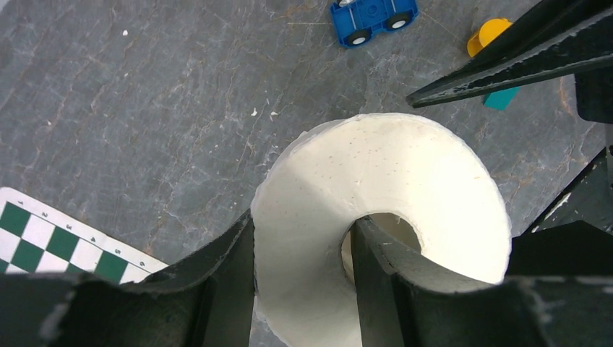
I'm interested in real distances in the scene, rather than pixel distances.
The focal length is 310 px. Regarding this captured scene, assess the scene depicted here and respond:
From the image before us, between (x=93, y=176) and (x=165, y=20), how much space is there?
22.7 centimetres

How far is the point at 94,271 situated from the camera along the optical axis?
16.16 inches

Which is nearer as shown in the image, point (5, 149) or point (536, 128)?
point (536, 128)

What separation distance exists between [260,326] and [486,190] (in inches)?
14.26

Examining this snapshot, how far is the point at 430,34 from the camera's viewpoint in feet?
1.279

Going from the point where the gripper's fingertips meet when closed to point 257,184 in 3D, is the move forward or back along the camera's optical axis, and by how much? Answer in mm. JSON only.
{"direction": "forward", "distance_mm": 252}

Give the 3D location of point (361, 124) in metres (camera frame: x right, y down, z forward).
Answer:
(0.019, -0.019, 0.119)

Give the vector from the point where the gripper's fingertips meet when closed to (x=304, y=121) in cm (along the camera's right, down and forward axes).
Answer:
(-0.7, -8.7, 24.9)

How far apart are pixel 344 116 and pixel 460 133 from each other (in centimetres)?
14.5

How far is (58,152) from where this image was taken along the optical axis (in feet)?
1.358

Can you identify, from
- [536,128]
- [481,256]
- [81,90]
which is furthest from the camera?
[81,90]

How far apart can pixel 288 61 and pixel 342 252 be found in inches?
12.72

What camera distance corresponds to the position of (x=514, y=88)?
367mm

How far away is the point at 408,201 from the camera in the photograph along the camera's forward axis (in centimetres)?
12.5

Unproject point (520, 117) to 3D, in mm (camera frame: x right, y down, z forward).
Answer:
(258, -71, 385)

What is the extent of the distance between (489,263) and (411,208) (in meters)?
0.043

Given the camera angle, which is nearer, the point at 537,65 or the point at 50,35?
the point at 537,65

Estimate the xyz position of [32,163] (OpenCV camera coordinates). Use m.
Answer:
(-0.374, -0.016, 0.416)

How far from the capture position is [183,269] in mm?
77

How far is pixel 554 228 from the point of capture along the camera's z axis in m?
0.167

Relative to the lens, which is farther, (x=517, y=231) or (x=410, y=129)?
(x=517, y=231)

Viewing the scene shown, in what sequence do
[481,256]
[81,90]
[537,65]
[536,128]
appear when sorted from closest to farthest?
1. [537,65]
2. [481,256]
3. [536,128]
4. [81,90]

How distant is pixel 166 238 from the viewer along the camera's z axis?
0.408 meters

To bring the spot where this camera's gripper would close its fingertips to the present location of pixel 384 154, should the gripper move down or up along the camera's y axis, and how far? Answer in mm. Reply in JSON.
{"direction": "up", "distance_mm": 26}

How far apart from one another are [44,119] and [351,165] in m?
0.480

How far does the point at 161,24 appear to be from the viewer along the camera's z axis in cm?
40.6

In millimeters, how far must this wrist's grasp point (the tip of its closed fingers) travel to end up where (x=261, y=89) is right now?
289
